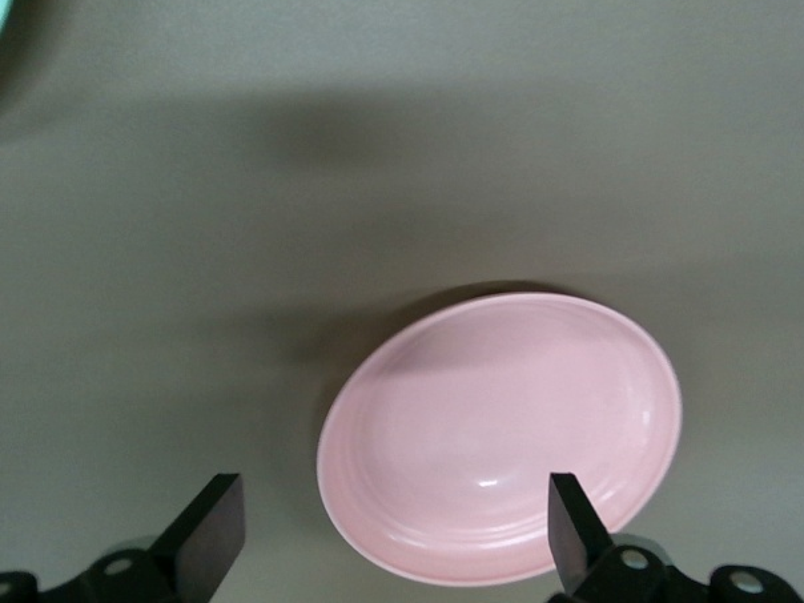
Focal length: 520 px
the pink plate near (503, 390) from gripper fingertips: 129 millimetres.
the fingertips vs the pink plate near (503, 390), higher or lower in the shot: Lower.
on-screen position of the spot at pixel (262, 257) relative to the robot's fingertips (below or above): Above.
